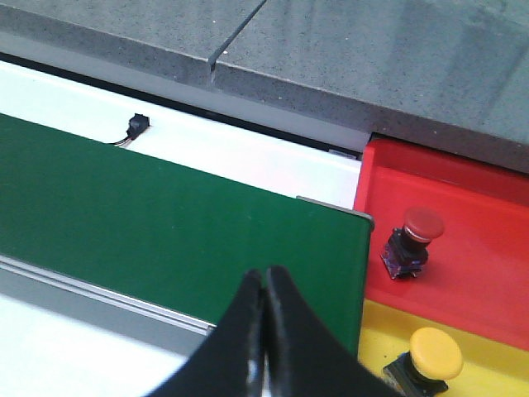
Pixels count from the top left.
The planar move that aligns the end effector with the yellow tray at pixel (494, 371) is eight inches to the right and eight inches down.
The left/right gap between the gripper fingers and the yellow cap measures five inches to the right.
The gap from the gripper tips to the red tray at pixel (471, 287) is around fifteen inches.
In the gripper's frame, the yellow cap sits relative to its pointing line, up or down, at six inches down.
